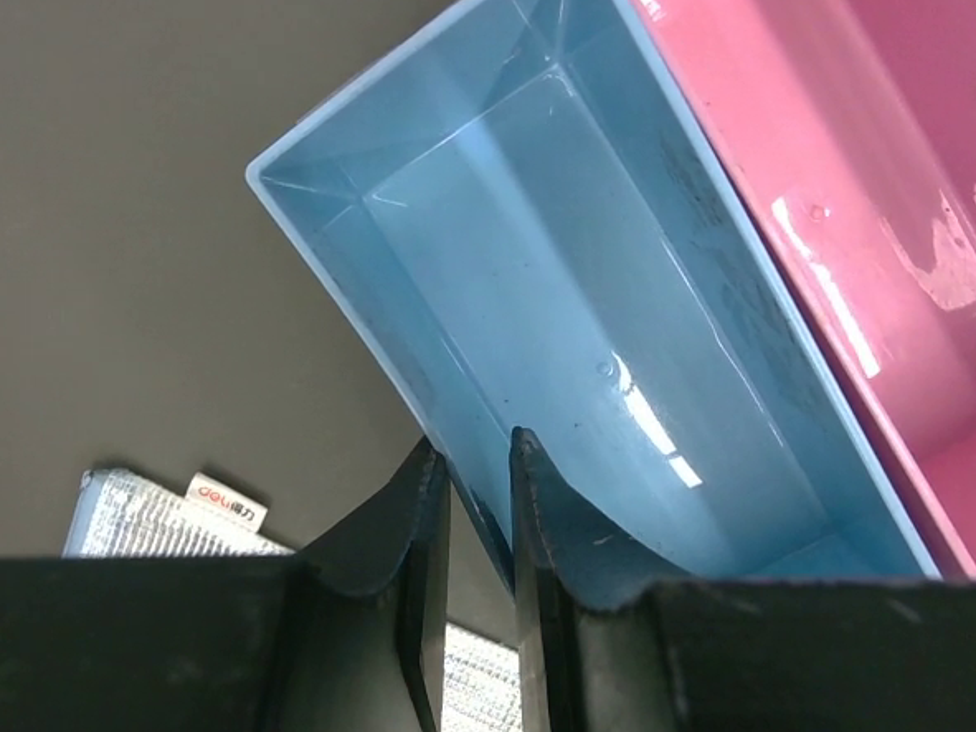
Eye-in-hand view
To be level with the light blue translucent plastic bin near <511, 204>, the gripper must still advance 2.9 in.
